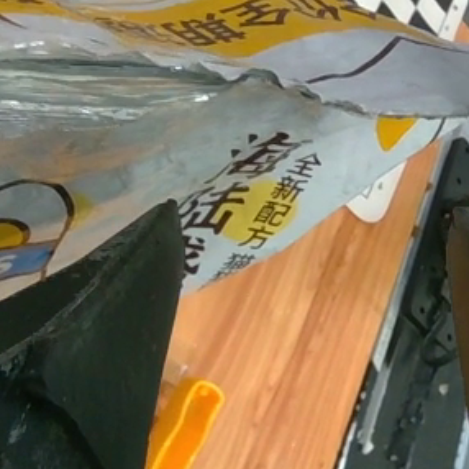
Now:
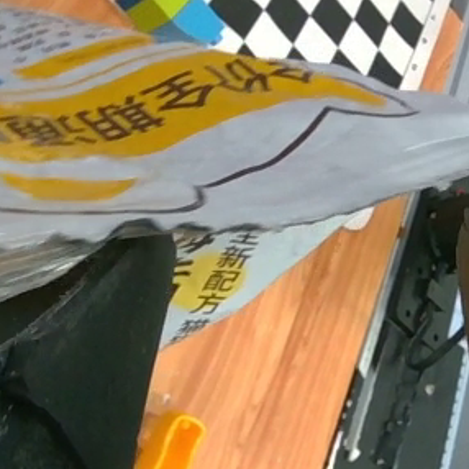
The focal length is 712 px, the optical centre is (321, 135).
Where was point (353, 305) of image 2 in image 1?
[368, 297]
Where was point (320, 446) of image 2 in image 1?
[334, 435]
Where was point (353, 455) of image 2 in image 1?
[366, 448]
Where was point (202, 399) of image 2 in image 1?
[220, 370]
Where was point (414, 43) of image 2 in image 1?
hidden
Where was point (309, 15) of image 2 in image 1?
hidden
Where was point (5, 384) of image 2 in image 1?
on the gripper
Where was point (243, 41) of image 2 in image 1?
hidden
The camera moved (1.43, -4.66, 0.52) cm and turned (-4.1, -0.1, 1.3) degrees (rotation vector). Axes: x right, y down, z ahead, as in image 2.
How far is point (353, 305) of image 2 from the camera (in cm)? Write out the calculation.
Match in image 1: (368, 297)
Lens distortion: small
With the camera's turn undone = (368, 297) rotated by (4.1, 0.1, -1.3) degrees = (372, 243)
Parallax in y = 243 − 305 = -62 px
Pixels from centre = 243 − 135 = 108 px
Depth = (focal length × move down − pixels from centre × move ahead) / parallax = (712 × (-4.66) − 108 × 0.52) / (-62) = (-3317.92 − 56.16) / (-62) = -3374.08 / (-62) = 54.4 cm
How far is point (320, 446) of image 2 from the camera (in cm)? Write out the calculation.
Match in image 1: (334, 435)
Lens distortion: small
With the camera's turn undone = (334, 435) rotated by (4.1, 0.1, -1.3) degrees = (341, 376)
Parallax in y = 376 − 446 = -70 px
Pixels from centre = 376 − 135 = 241 px
Depth = (focal length × move down − pixels from centre × move ahead) / parallax = (712 × (-4.66) − 241 × 0.52) / (-70) = (-3317.92 − 125.32) / (-70) = -3443.24 / (-70) = 49.2 cm
